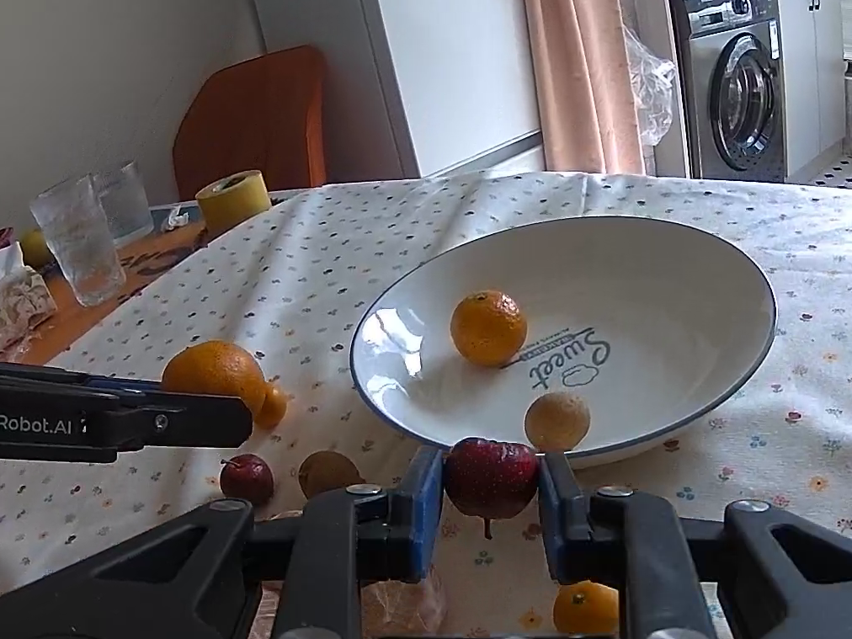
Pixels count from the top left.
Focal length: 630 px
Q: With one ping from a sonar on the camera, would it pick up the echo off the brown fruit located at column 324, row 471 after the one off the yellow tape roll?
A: no
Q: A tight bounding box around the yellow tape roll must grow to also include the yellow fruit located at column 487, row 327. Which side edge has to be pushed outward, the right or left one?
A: right
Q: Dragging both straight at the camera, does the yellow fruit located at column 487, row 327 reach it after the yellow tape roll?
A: no
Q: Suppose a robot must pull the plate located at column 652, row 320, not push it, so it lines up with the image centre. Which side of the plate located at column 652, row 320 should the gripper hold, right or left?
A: left
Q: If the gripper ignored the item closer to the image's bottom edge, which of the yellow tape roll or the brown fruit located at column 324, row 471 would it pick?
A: the yellow tape roll
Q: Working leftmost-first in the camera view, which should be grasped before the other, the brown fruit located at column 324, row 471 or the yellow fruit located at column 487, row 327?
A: the brown fruit
